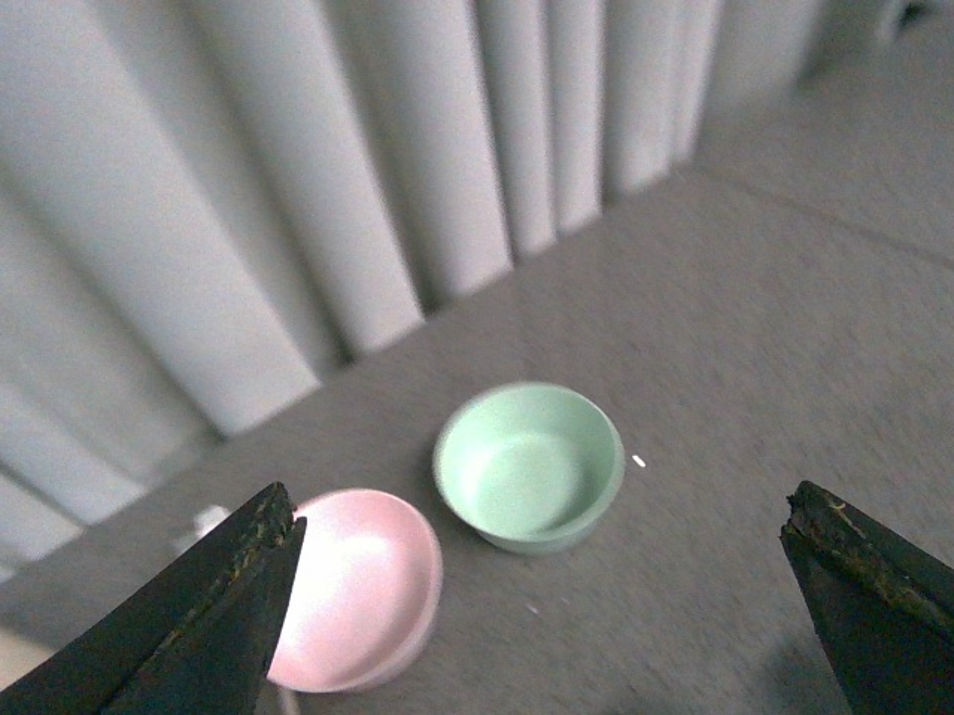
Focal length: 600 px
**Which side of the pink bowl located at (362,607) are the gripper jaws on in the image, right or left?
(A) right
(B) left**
A

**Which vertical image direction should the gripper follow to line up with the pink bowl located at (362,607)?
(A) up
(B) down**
B

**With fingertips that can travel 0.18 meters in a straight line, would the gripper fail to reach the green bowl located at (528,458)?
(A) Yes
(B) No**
A

